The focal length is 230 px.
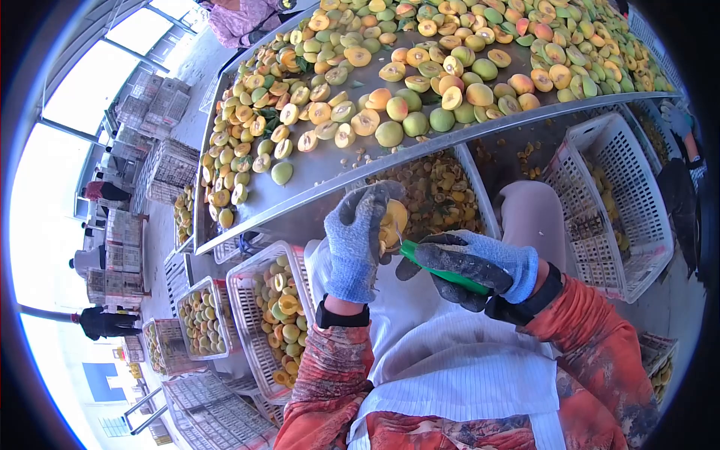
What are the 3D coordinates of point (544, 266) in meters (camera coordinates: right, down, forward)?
(0.201, 0.039, 0.194)

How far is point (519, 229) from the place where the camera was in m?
0.35

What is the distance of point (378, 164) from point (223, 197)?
559 mm

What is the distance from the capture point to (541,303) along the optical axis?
190 millimetres

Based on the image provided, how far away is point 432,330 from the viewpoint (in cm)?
32.7

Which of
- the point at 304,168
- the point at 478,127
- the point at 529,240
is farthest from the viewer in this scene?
the point at 304,168

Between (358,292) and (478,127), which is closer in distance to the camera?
(358,292)

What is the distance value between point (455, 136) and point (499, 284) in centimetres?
29.6

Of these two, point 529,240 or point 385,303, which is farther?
point 385,303

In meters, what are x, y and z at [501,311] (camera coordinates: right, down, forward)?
(0.171, 0.099, 0.235)

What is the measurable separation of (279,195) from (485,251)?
54.7 centimetres

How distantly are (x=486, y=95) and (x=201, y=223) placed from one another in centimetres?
96.8

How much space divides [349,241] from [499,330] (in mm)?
274

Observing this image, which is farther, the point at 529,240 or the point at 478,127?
the point at 478,127

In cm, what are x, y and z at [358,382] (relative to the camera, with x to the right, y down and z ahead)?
(-0.6, 20.3, 26.1)

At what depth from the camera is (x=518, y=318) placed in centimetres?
22.1

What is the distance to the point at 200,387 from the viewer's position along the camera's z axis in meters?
0.65

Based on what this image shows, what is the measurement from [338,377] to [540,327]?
260 millimetres

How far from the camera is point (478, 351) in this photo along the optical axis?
244 mm

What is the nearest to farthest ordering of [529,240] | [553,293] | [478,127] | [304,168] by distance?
[553,293] < [529,240] < [478,127] < [304,168]

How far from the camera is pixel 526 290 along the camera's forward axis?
19.4cm

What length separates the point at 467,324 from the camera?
301mm

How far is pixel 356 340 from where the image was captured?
0.847ft
